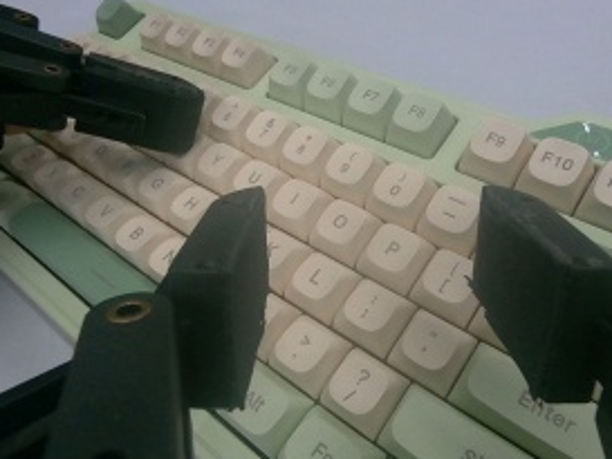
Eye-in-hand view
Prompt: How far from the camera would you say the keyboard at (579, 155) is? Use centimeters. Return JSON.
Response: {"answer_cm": 13.3}

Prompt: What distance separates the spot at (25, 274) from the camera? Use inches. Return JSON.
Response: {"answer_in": 7.2}

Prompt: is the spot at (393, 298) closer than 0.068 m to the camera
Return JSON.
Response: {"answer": false}

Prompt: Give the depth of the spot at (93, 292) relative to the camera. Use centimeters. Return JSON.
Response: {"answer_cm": 16.5}

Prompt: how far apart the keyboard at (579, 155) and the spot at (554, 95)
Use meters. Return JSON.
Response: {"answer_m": 0.083}

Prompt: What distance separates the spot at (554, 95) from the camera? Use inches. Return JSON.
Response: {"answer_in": 7.9}

